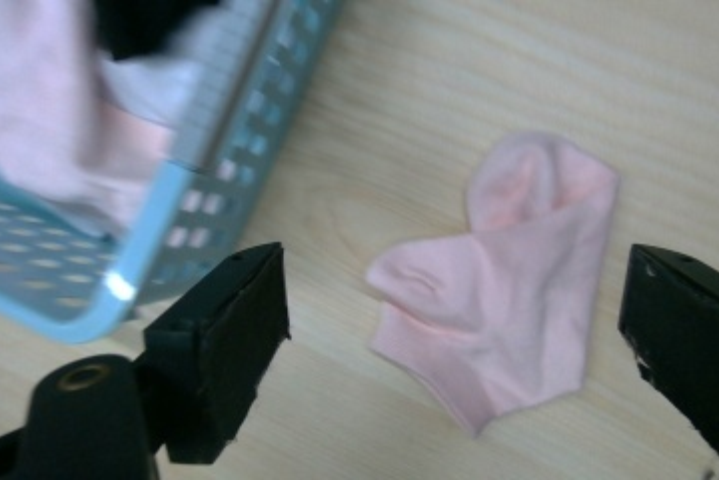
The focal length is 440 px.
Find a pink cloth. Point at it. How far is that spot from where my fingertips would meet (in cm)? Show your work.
Where the fingertips would meet: at (449, 265), depth ≈ 11.2 cm
Pink cloth: at (490, 289), depth ≈ 20.3 cm
Forward = object depth - fingertip depth = 20.3 - 11.2 = 9.1 cm
Right of the fingertips ≈ 2.6 cm
Down from the fingertips ≈ 1.6 cm
Distance = sqrt(forward^2 + right^2 + down^2) = sqrt(9.1^2 + 2.6^2 + 1.6^2) = 9.6 cm
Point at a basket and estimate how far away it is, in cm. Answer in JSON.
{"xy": [72, 281], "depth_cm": 16.3}
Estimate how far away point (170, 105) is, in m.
0.190
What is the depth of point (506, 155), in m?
0.203
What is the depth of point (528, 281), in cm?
20.1
